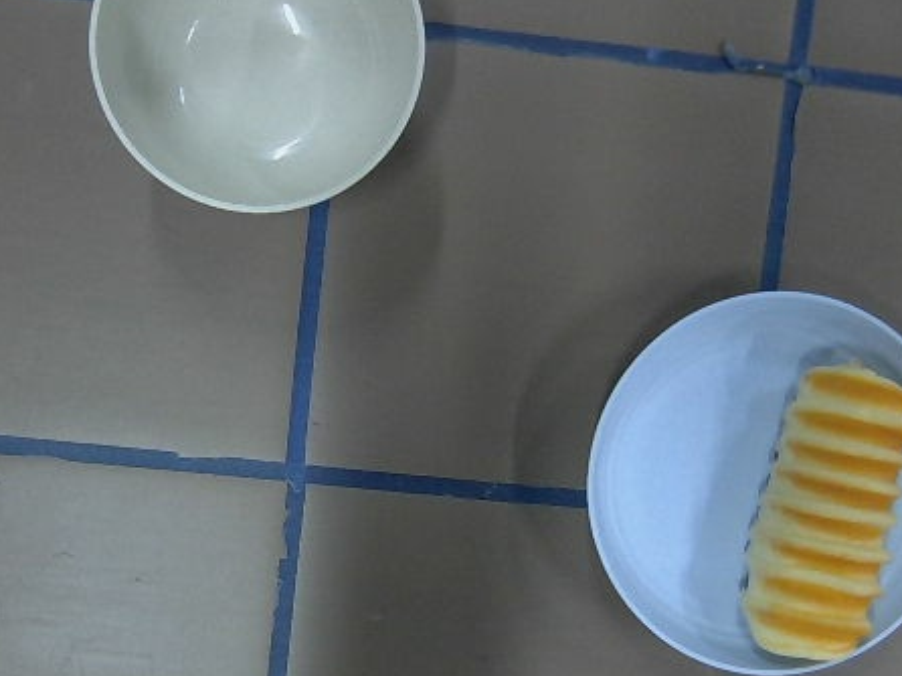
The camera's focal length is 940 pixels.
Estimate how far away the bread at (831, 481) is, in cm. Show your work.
Actual size ≈ 15.2 cm
Opposite edges: (797, 656), (856, 362)
Size in the image = √((856 - 797)² + (656 - 362)²) = 300 px
Distance = focal length × actual size / size in the image = 940 × 15.2 / 300 = 47.6 cm
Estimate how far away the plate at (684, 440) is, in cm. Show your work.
Actual size ≈ 19.9 cm
Opposite edges: (775, 292), (775, 674)
Size in the image = 674 - 292 = 382 px
Distance = focal length × actual size / size in the image = 940 × 19.9 / 382 = 49.0 cm
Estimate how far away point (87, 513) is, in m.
0.496
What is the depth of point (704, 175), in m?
0.499
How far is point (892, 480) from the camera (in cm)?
47.6
